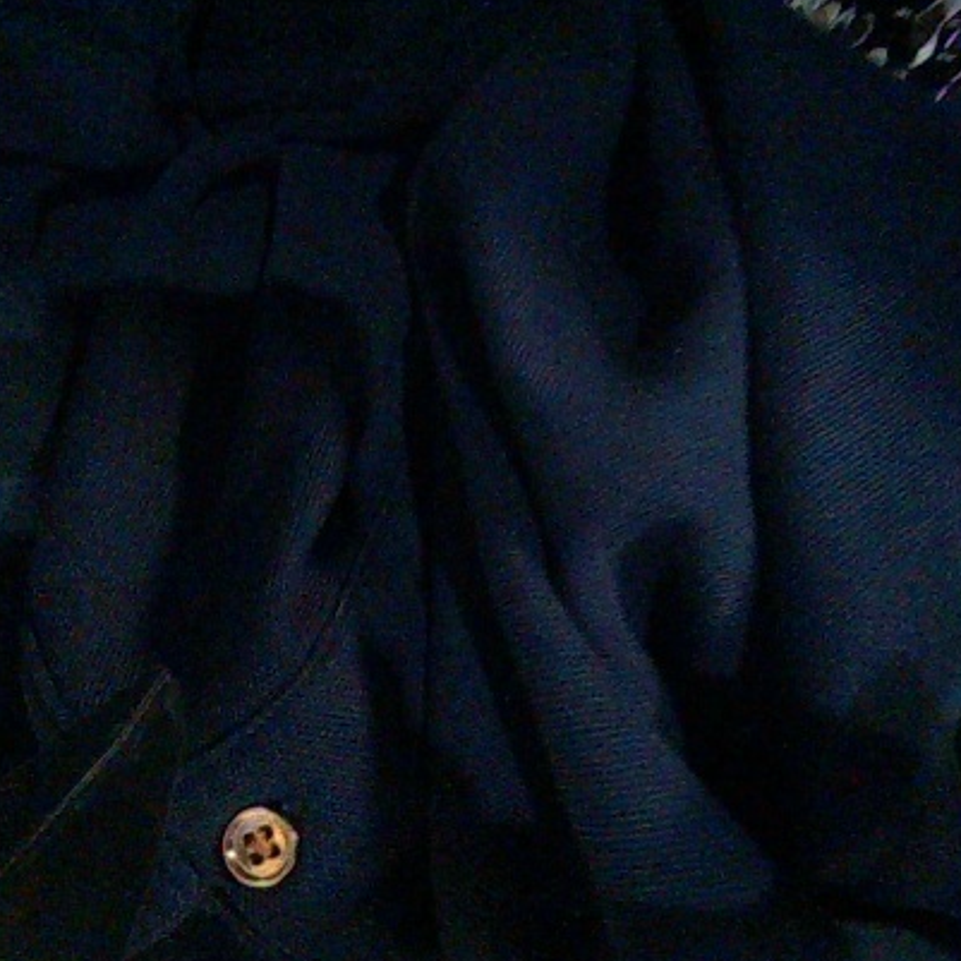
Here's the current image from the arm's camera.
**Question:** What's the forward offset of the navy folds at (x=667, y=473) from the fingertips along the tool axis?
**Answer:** 2.1 centimetres or so.

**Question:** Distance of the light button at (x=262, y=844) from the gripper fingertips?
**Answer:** Around 4.3 centimetres, I'd say.

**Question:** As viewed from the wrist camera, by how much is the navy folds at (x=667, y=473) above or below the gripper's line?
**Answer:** Target offset 1.7 centimetres up.

